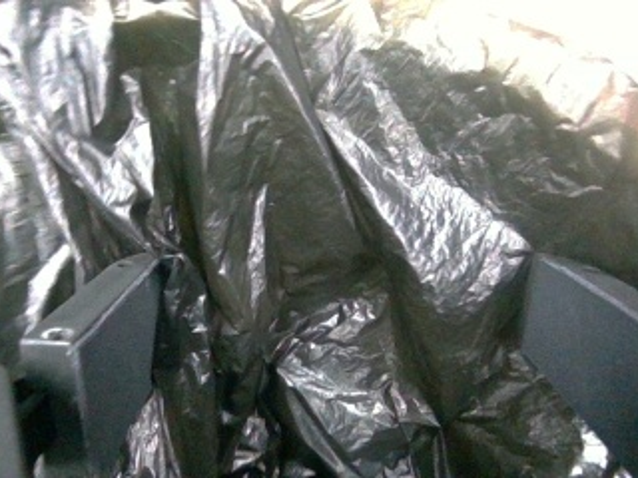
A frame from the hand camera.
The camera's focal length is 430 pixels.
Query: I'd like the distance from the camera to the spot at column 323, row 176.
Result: 4.4 inches.
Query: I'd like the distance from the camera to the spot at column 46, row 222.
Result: 4.5 inches.
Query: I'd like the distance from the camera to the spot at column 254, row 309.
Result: 4.2 inches.
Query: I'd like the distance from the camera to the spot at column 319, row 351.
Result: 4.2 inches.
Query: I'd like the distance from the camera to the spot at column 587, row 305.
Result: 3.1 inches.
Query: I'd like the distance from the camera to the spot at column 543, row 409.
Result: 4.0 inches.
